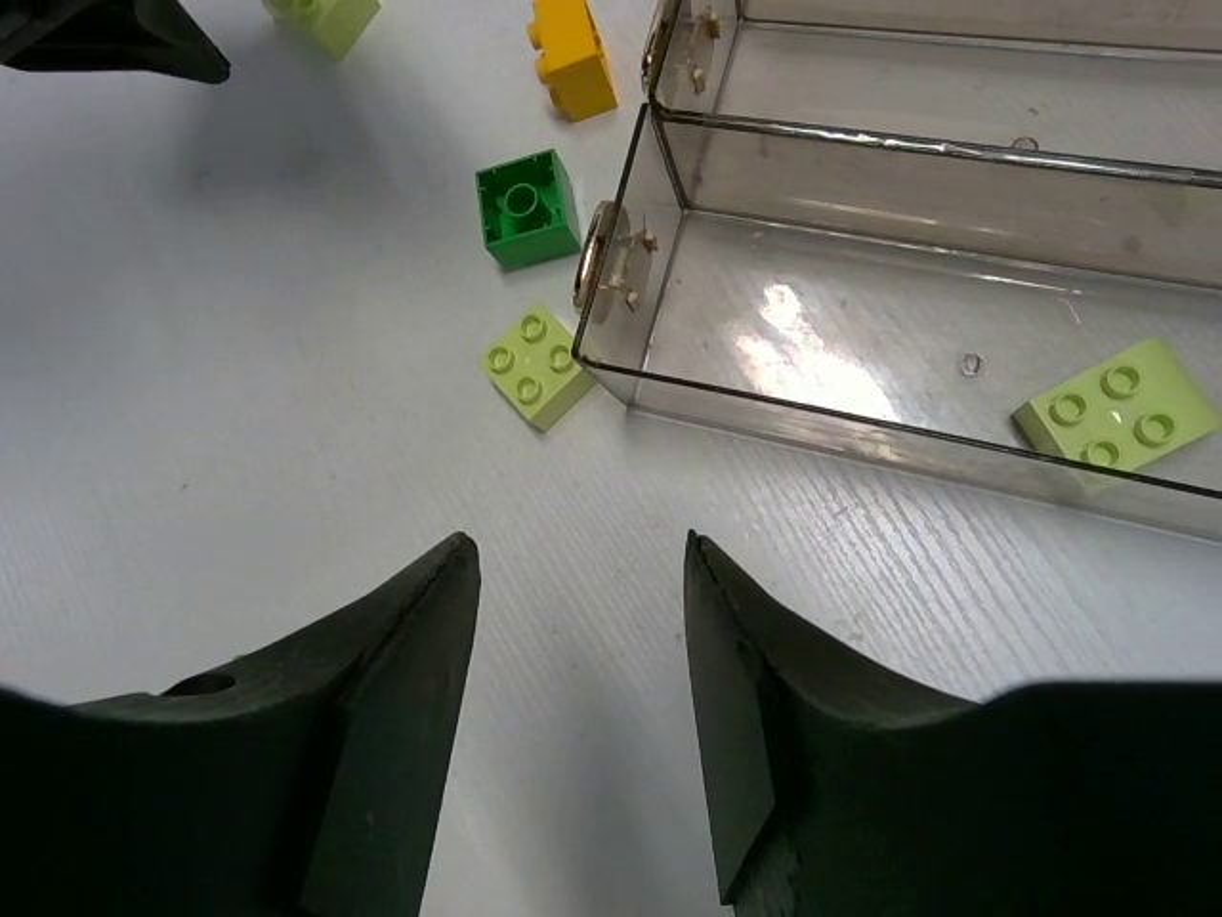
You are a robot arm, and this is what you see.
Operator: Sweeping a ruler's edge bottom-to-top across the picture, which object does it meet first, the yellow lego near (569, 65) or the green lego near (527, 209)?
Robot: the green lego
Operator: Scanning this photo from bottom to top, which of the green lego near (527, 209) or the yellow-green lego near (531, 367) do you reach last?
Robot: the green lego
